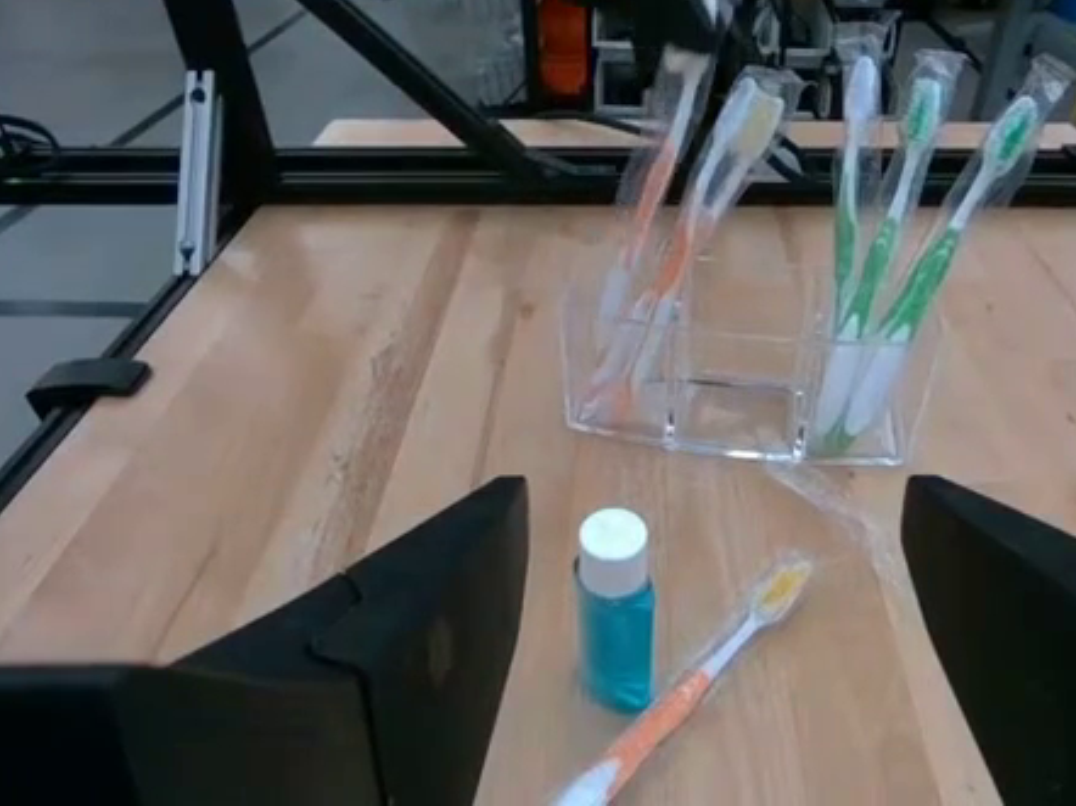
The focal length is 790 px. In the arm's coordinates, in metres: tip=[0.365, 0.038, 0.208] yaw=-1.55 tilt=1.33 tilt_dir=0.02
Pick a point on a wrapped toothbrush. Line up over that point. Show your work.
Wrapped toothbrush: pixel (673, 137)
Going straight down, the gripper lands: below the picture
Gap right in the picture ≈ 0.004 m
Gap up in the picture ≈ 0.269 m
Picture right, in the arm's axes = (cos(yaw), sin(yaw)) = (cos(-1.55), sin(-1.55)) = (0.021, -1.000)
Picture up, in the arm's axes = (-sin(yaw), cos(yaw)) = (1.000, 0.021)
Move = gap right × picture right + gap up × picture up = 0.004 × (0.021, -1.000) + 0.269 × (1.000, 0.021) = (0.269, 0.002) m
Target = tip + move = (0.365, 0.038) + (0.269, 0.002) = (0.634, 0.040) m
Distance to move = √(0.269² + 0.002²) = 0.269 m
Already lined up (within 0.02 m)? 0.269 ≥ 0.02, so no
